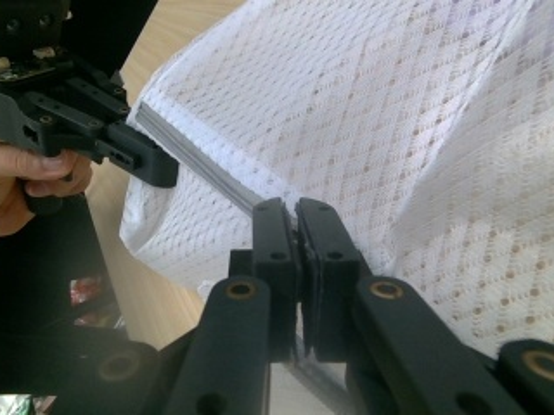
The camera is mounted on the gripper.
The zipper at pixel (212, 177) lies at roughly 5.8 inches from the camera.
Depth-wise, pixel (0, 353) exceeds pixel (54, 104) by 11.3 inches.
Looking through the camera, pixel (227, 165) is about 5.7 inches away.
Measured point to point, pixel (227, 165) and the zipper at pixel (212, 177) are 0.3 inches apart.
From the viewpoint of this photo, pixel (49, 204) is 9.5 inches away.
